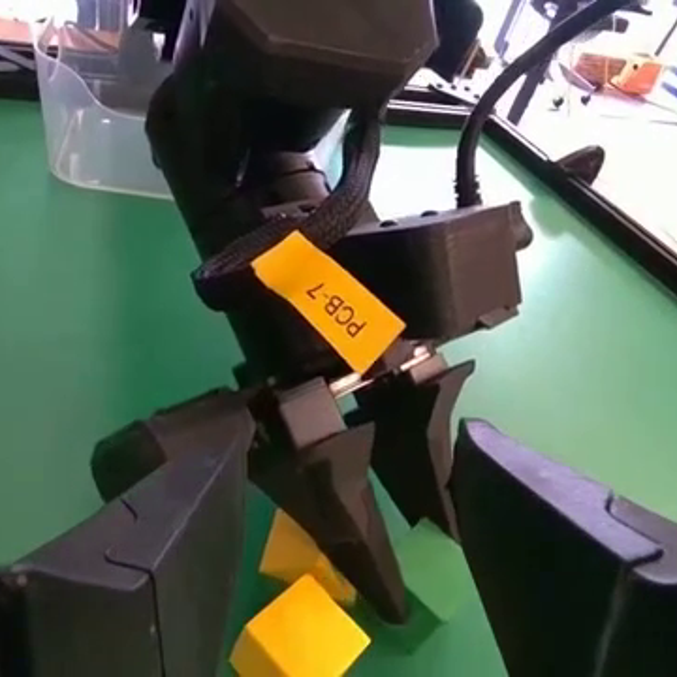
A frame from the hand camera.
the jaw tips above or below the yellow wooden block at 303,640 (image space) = above
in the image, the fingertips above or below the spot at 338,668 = above
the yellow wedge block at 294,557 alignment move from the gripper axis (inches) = left by 0.4, down by 3.9
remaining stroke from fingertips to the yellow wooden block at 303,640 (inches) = 1.9
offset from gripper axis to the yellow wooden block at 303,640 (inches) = left by 0.3, down by 3.8
